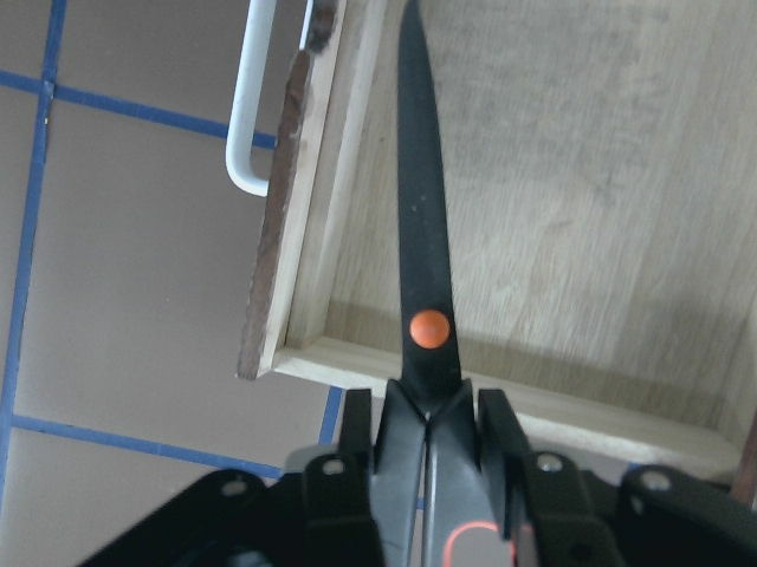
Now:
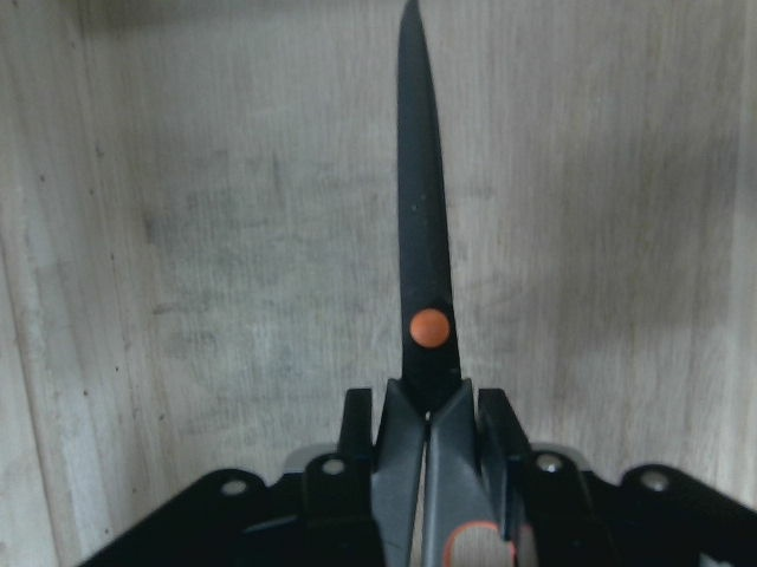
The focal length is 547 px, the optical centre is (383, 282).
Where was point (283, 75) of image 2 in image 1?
out of view
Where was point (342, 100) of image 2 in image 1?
out of view
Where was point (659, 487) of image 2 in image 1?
on the gripper
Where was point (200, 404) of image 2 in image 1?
hidden
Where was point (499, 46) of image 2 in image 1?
out of view
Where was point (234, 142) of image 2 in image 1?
out of view
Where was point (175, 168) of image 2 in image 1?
out of view
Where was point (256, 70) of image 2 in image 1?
out of view
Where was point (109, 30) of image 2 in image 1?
out of view
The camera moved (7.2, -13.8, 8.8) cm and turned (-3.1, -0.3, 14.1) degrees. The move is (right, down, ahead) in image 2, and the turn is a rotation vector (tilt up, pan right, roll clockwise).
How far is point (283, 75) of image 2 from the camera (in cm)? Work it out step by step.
Match in image 1: out of view, so can't triangulate
Estimated depth ≈ 18.4 cm
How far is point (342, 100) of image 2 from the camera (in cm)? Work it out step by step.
Match in image 1: out of view, so can't triangulate
Estimated depth ≈ 18.2 cm
